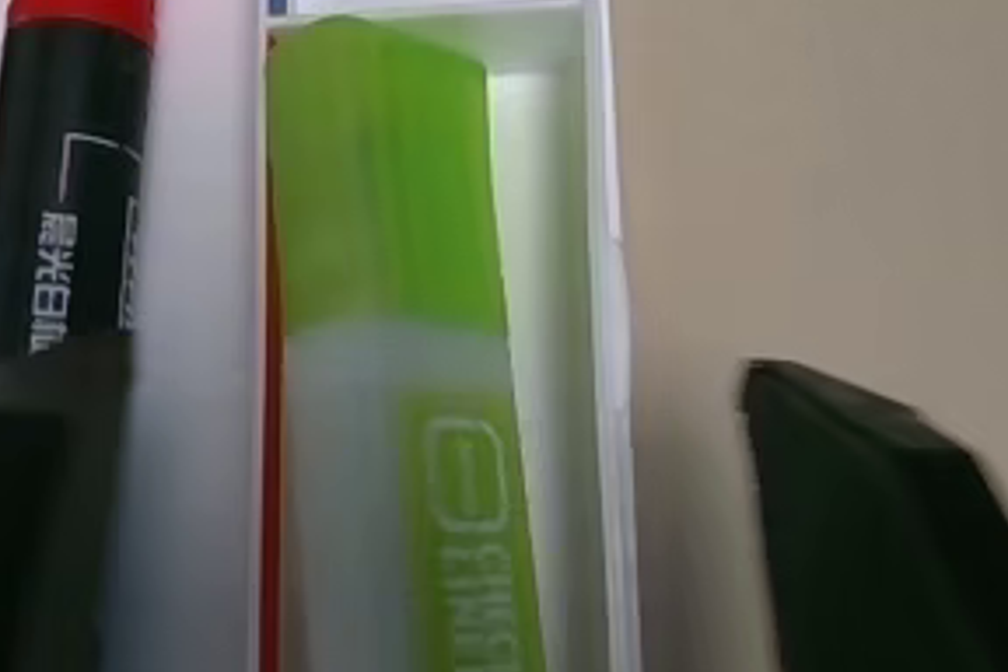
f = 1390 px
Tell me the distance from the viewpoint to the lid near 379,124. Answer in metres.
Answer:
0.154 metres
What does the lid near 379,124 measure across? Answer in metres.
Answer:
0.024 metres
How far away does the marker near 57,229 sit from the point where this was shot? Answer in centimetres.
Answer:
15.4 centimetres
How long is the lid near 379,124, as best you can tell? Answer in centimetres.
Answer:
3.4 centimetres
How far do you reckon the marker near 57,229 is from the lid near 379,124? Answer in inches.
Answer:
1.5 inches
